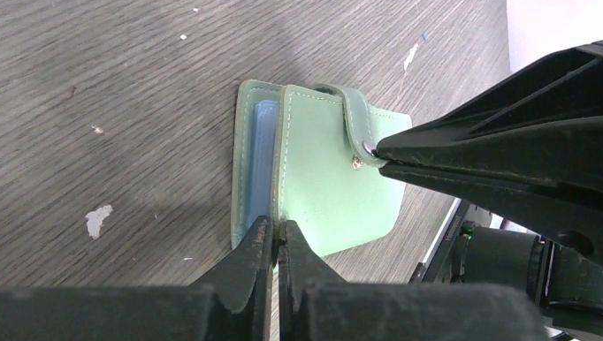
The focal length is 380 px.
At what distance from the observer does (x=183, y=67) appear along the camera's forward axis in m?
0.132

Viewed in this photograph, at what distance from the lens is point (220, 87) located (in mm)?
145

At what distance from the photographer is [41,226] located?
0.100 m

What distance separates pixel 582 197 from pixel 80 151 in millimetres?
140

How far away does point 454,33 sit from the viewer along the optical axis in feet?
1.116

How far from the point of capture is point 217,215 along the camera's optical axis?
0.484ft

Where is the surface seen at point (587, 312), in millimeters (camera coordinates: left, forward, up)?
(-203, 278, -101)

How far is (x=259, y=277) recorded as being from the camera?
0.087 m

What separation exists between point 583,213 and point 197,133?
0.121 m

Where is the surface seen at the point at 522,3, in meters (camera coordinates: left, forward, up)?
(-0.268, 0.481, 0.202)

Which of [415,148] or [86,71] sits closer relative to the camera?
[86,71]

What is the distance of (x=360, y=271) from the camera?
0.781 feet

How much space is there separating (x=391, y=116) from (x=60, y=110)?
0.155 meters

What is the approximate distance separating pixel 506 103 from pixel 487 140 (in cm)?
4.3

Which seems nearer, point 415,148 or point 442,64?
point 415,148

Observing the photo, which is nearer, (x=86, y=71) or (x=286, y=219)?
(x=86, y=71)

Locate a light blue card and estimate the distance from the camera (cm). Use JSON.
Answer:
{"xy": [260, 156], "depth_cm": 15.2}

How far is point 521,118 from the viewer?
0.137 meters
